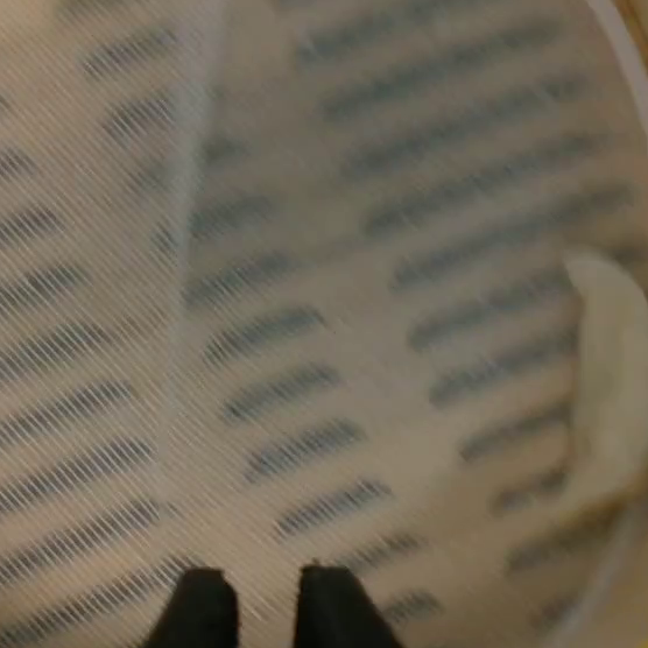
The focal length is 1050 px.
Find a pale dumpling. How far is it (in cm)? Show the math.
Pixel: (615, 384)
Edges: (610, 505), (627, 273)
Span in the image = sqrt((627 - 610)^2 + (505 - 273)^2) = 233 px
Actual span ≈ 5.5 cm
Depth = focal length * actual span / span in the image = 1050 * 5.5 / 233 = 24.8 cm
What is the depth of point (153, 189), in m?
0.237
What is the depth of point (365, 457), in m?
0.242
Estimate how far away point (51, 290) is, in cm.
23.2
